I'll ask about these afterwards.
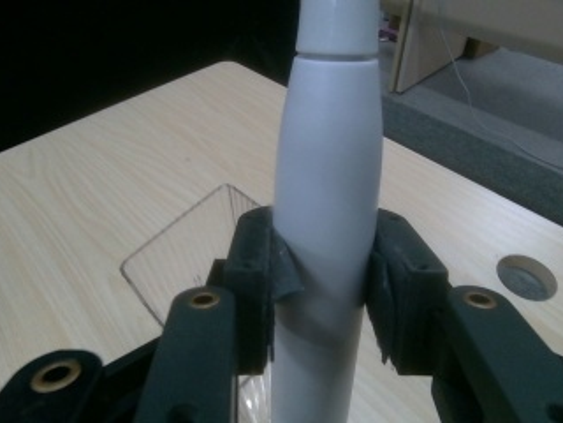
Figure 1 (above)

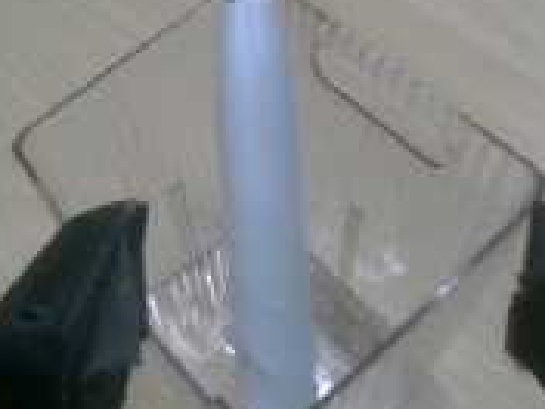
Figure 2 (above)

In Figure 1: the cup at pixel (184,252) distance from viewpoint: 27 centimetres.
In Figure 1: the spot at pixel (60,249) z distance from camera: 37 centimetres.
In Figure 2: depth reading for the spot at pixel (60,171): 19 centimetres.
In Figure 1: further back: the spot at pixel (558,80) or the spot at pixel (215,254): The spot at pixel (558,80).
